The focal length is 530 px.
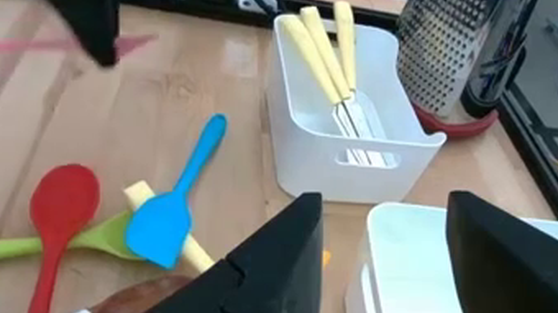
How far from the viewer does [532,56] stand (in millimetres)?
3017

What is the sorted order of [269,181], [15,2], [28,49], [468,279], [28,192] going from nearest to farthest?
[468,279] < [28,192] < [269,181] < [28,49] < [15,2]

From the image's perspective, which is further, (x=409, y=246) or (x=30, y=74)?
(x=30, y=74)

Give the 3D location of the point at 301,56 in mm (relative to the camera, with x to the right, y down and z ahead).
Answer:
(23, -101, 527)

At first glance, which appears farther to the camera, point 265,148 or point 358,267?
point 265,148

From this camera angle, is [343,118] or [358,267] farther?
[343,118]

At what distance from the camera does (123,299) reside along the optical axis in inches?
13.15

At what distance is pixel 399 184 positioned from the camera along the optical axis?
18.36 inches

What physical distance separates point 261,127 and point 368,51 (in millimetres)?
147

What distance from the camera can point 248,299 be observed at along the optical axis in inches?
2.53

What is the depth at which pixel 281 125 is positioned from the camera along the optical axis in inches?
18.17

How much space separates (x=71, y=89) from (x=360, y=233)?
0.302 metres

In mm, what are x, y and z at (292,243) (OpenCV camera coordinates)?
(2, 13, 80)

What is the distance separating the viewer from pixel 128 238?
361mm

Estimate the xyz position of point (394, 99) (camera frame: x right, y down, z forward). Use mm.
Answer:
(121, -60, 538)

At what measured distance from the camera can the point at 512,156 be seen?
588 millimetres

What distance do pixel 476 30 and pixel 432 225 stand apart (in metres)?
0.244

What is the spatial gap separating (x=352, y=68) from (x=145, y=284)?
0.304 metres

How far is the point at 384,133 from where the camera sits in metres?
0.538

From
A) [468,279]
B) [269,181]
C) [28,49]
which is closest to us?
[468,279]

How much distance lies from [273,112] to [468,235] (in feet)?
1.433

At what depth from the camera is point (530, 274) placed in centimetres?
6.8
